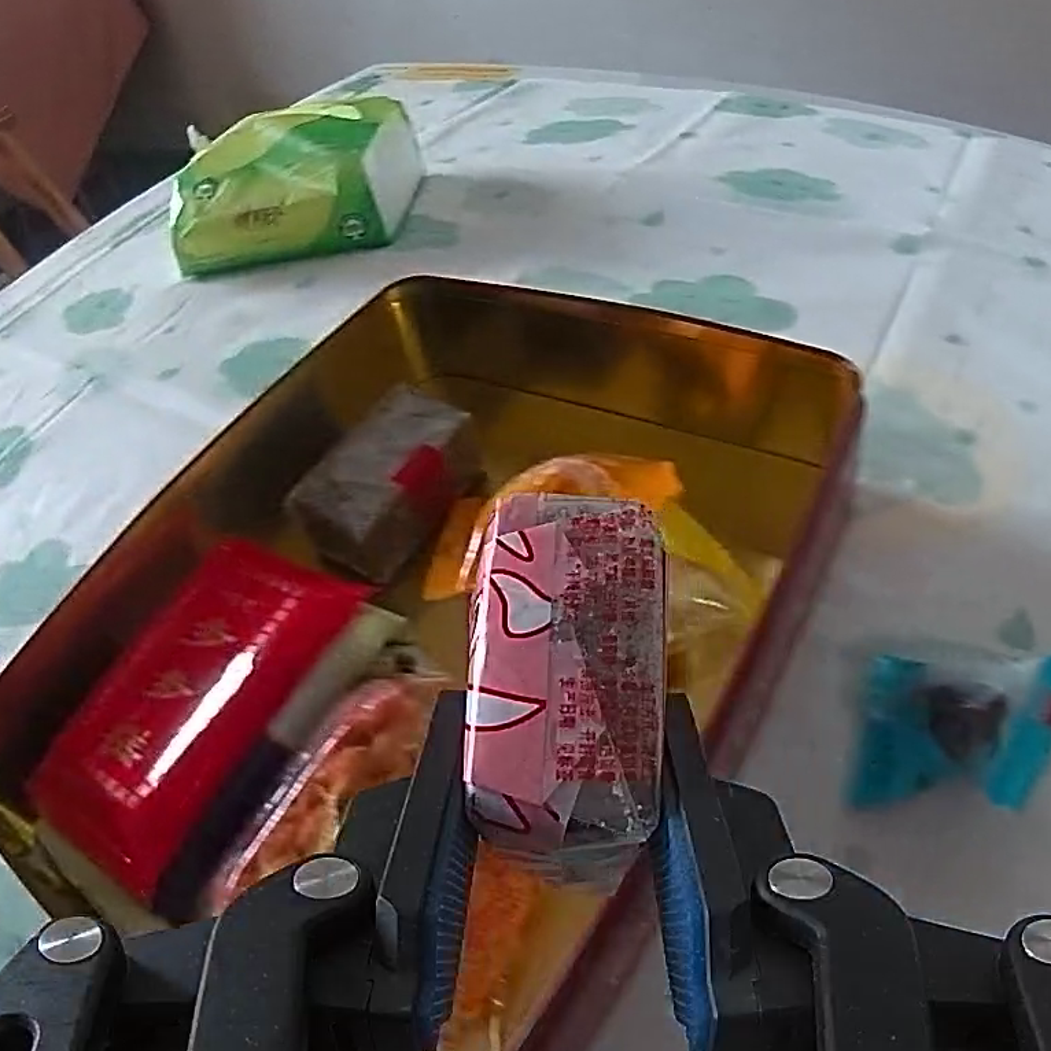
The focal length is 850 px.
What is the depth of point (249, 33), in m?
1.725
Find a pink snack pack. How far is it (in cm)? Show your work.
Pixel: (568, 667)
Opposite edges: (468, 672), (665, 680)
Apparent size = sqrt((665 - 468)**2 + (680 - 672)**2) = 197 px
True size ~ 2.5 cm
Depth = focal length * true size / apparent size = 850 * 2.5 / 197 = 10.8 cm
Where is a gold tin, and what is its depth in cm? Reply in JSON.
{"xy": [836, 447], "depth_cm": 21.1}
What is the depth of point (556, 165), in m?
0.479
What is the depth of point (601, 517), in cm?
11.8
